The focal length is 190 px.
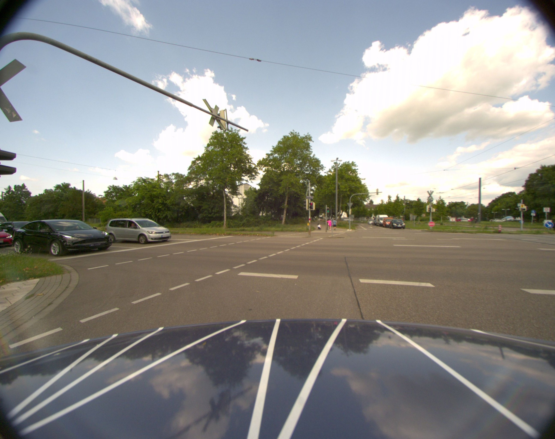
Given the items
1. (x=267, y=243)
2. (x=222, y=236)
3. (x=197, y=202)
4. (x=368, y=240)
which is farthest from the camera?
(x=197, y=202)

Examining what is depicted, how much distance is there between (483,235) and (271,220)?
86.1 feet

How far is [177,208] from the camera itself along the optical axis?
106ft

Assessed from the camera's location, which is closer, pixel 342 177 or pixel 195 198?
pixel 195 198

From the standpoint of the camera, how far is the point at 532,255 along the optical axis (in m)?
8.01

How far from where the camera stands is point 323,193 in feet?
128

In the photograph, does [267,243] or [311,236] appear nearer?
[267,243]

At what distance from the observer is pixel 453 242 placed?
12542 millimetres

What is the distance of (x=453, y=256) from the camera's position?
7.90 metres

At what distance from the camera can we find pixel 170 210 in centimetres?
3390

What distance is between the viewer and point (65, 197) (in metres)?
49.4

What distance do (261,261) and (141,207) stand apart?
3226 centimetres

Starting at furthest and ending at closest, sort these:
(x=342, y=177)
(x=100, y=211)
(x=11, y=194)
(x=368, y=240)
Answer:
(x=11, y=194)
(x=100, y=211)
(x=342, y=177)
(x=368, y=240)

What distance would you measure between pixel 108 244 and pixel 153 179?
101 ft

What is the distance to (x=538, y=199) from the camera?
37.1 meters

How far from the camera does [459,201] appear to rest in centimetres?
7537

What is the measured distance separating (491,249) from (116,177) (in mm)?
43181

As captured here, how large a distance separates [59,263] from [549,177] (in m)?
64.1

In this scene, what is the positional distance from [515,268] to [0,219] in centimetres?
3955

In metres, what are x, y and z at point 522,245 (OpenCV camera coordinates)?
(14.16, 1.35, 11.29)

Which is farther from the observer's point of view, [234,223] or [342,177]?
[342,177]

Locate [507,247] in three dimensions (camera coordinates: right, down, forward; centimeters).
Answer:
(1220, 134, 1037)

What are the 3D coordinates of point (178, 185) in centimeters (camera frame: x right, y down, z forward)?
(-1612, -576, 3135)
